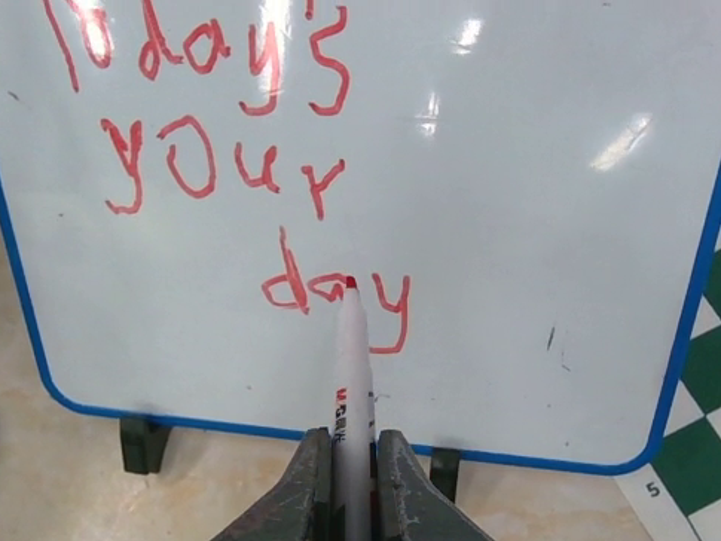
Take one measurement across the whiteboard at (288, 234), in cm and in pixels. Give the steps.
Real size: about 29.6 cm
Edge pixels: (5, 234), (715, 234)
Apparent size = 715 - 5 = 710 px
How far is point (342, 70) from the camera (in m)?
0.229
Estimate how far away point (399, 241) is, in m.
0.257
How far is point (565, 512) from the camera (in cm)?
30.9
